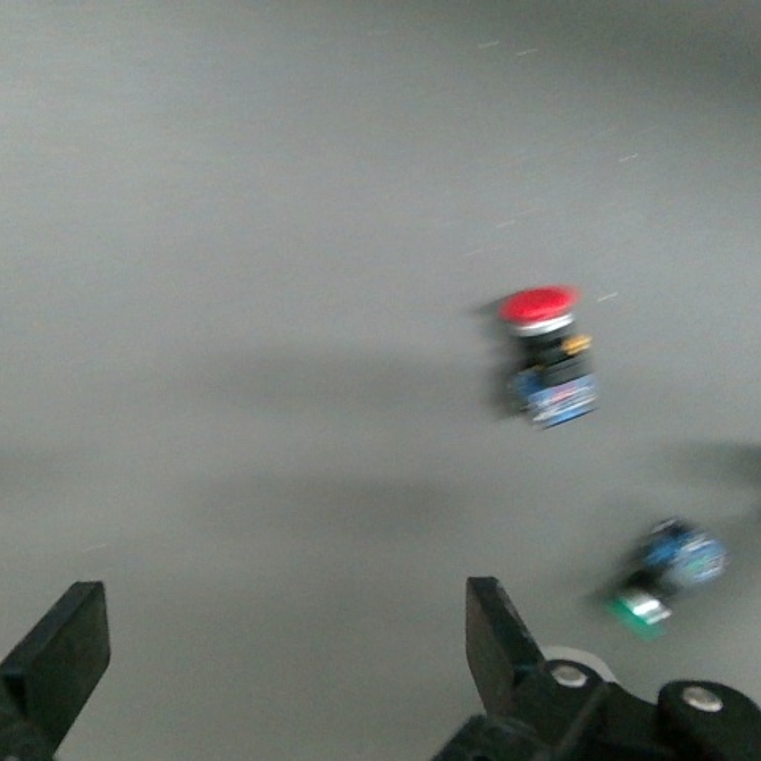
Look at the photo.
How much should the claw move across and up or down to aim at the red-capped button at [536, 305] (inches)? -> 5.1 inches right, 3.6 inches up
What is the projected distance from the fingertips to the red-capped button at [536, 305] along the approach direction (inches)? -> 7.8 inches
